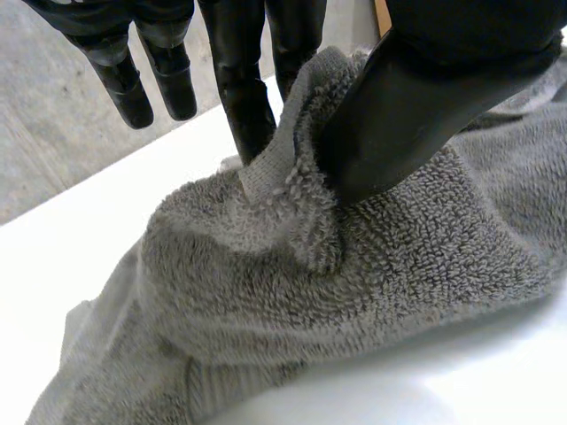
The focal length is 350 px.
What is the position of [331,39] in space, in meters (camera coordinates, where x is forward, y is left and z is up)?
(1.053, -0.144, 0.536)

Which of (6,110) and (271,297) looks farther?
(6,110)

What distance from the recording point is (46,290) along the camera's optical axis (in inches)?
14.97

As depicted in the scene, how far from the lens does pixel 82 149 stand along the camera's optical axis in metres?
0.645

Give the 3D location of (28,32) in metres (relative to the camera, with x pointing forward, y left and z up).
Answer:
(0.566, 0.419, 0.300)

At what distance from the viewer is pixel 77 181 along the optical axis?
644 mm

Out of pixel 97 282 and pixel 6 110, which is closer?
pixel 97 282

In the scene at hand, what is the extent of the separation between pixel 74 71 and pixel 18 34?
0.088 metres

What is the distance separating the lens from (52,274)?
0.407 metres

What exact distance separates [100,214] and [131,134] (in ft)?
0.850

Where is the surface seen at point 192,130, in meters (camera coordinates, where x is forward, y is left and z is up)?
(0.738, 0.195, 0.180)

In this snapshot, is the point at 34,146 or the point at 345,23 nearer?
the point at 34,146

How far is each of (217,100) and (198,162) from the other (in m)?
0.315

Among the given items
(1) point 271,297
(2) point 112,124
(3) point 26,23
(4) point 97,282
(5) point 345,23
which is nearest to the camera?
(1) point 271,297

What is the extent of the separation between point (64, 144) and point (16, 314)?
1.227 feet

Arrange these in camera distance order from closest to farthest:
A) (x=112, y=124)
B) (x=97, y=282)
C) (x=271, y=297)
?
(x=271, y=297) < (x=97, y=282) < (x=112, y=124)

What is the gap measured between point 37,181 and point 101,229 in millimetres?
233

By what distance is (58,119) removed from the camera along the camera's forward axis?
2.000 ft

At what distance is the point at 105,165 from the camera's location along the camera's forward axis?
2.221 feet

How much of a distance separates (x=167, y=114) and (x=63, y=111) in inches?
7.96

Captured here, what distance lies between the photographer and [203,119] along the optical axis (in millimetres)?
779

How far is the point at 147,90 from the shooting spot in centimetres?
71.8

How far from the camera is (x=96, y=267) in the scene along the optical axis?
0.403 m
